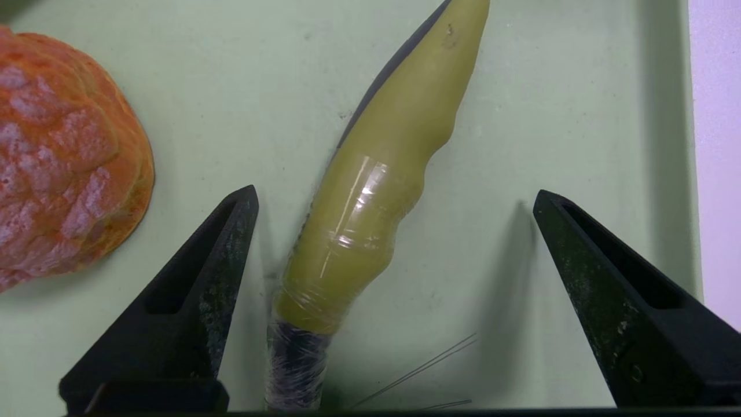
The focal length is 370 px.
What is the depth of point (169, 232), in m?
0.129
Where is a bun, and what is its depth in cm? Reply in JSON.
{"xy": [64, 168], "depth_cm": 8.9}
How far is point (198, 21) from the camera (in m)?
0.126
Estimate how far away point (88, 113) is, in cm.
9.4
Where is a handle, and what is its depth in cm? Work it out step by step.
Pixel: (376, 197)
Opposite edges: (322, 178), (404, 217)
Size in pixels = √((404 − 322)² + (217 − 178)²) = 91 px
Real size ≈ 2.6 cm
Depth = focal length × real size ÷ size in pixels = 370 × 2.6 ÷ 91 = 10.6 cm
